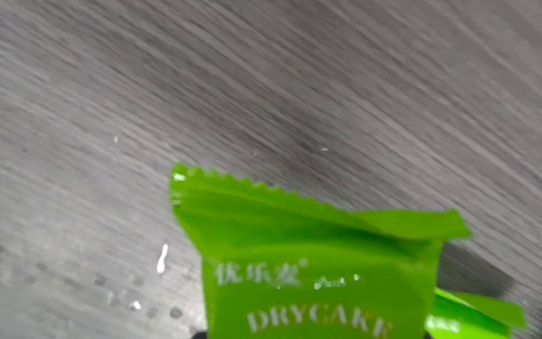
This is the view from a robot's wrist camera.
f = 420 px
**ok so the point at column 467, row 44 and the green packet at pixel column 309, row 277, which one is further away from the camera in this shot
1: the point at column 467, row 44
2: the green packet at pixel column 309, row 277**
1

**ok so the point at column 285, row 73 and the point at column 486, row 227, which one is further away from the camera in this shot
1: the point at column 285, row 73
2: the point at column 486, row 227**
2

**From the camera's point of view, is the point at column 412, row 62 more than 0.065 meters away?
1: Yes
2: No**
1

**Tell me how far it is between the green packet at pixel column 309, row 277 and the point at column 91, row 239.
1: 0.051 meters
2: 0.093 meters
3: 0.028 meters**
2

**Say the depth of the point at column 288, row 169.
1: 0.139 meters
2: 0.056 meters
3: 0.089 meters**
1

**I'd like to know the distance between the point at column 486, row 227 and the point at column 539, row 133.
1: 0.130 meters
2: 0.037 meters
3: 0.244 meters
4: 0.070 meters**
2

